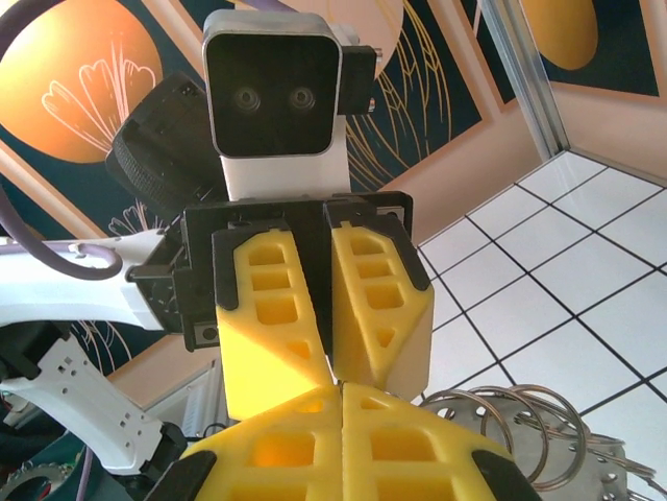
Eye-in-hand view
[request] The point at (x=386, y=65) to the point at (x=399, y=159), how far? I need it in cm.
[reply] Approximately 15.7 centimeters.
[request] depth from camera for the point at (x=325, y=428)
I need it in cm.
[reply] Approximately 7.0 centimeters.
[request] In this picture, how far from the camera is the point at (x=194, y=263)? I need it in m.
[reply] Approximately 0.156 meters.
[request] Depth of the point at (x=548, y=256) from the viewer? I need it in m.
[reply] Approximately 0.555 meters.
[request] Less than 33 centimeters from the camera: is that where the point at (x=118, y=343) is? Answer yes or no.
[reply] No.
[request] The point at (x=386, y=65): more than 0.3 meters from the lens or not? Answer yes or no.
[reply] Yes.
